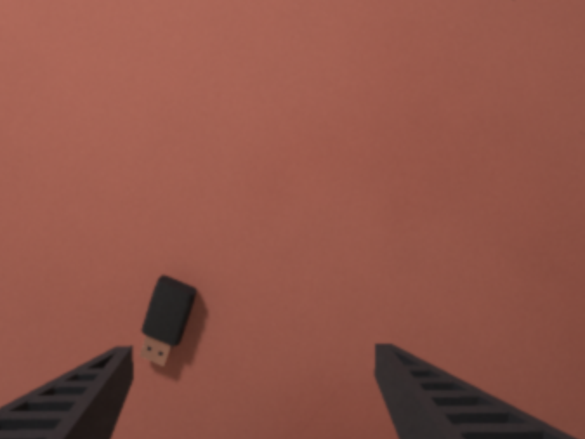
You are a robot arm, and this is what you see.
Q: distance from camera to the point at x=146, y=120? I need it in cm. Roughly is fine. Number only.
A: 22
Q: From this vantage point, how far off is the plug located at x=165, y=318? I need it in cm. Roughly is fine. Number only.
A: 24
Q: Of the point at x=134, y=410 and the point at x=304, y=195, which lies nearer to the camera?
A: point at x=304, y=195
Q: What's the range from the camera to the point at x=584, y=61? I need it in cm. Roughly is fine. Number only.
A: 19
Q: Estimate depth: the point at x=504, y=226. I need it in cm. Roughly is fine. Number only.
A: 21
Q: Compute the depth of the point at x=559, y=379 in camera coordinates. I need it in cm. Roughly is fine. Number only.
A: 22
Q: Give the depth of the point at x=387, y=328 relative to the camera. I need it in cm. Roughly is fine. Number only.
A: 23
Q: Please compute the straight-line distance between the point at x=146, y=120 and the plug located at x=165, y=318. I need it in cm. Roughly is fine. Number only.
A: 8
